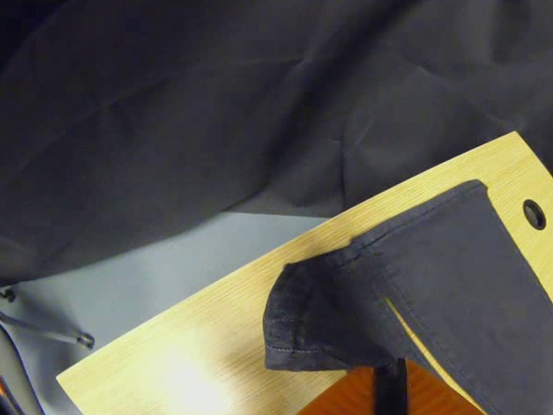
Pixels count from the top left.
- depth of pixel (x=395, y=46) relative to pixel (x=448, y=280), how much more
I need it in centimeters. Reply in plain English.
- Pixel (x=395, y=46) sits deeper in the scene than pixel (x=448, y=280), by 25.9 cm.
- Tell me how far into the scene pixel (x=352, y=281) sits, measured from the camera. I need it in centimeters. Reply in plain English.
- Looking through the camera, pixel (x=352, y=281) is about 26.3 cm away.
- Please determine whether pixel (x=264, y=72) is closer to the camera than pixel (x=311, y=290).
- No.
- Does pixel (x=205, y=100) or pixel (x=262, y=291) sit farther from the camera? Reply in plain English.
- Of the pair pixel (x=205, y=100) and pixel (x=262, y=291), the one farther out is pixel (x=205, y=100).
